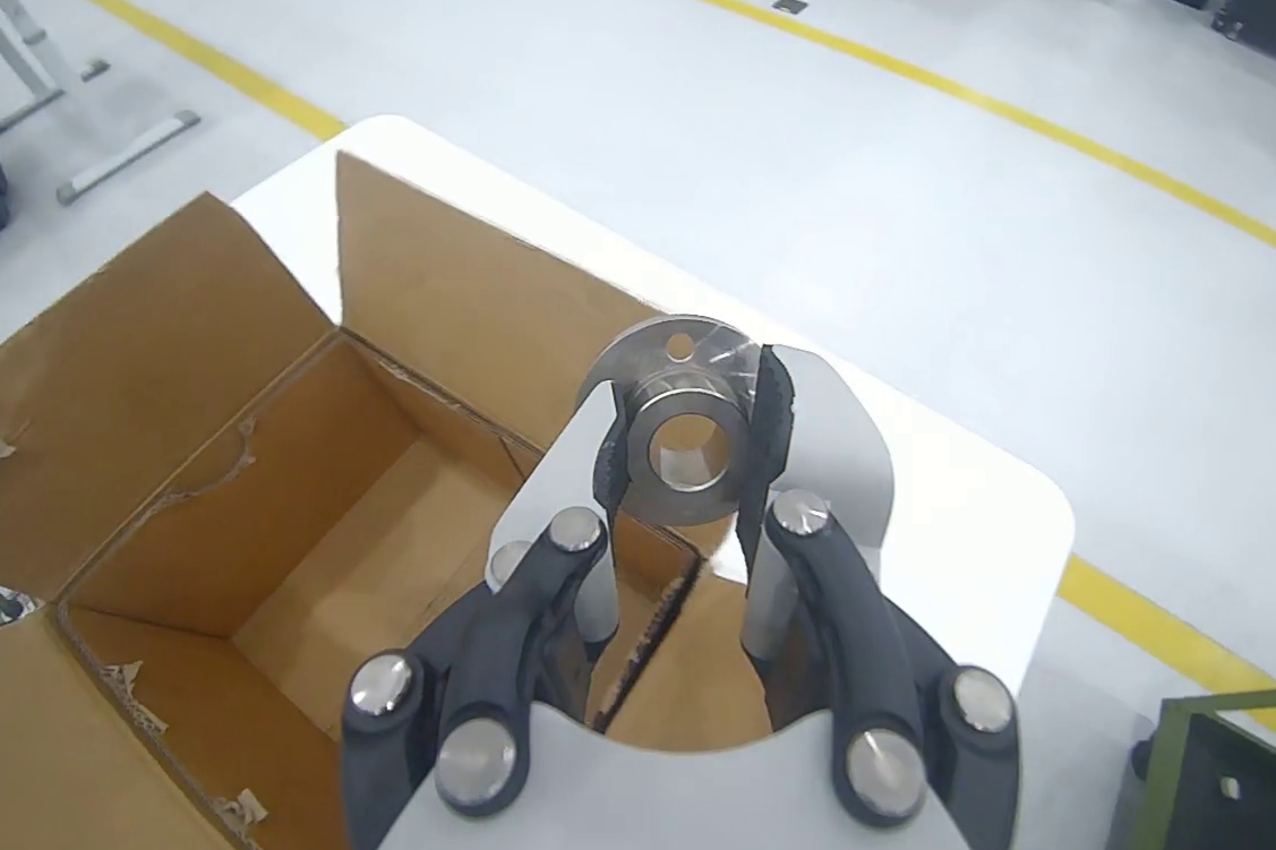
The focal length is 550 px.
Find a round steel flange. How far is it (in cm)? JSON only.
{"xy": [681, 376], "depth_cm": 12.7}
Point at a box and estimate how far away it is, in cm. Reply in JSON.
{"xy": [238, 496], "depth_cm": 35.9}
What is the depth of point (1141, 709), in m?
0.89
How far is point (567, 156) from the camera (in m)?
1.62
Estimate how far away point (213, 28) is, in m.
1.95
